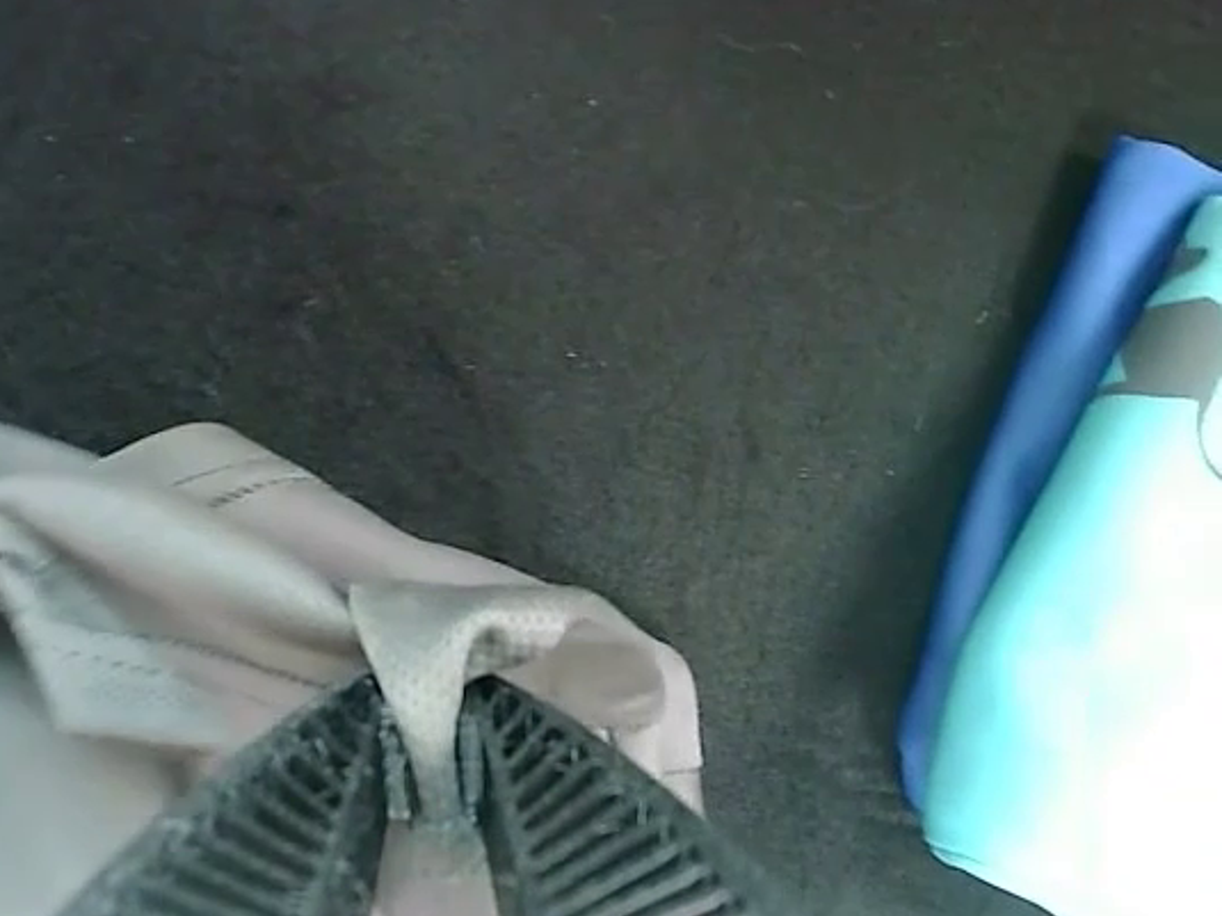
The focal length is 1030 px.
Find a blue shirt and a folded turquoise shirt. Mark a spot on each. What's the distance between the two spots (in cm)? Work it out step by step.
Blue shirt: pixel (1040, 412), depth ≈ 22.7 cm
Folded turquoise shirt: pixel (1097, 663), depth ≈ 19.6 cm
Offset across the image ≈ 5.0 cm
Depth offset = 22.7 - 19.6 = 3.1 cm
Total distance = √(offset across the image² + depth offset²) = √(5.0² + 3.1²) = 5.9 cm
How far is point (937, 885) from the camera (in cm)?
24.4
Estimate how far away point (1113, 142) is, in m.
0.233
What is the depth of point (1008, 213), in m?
0.234
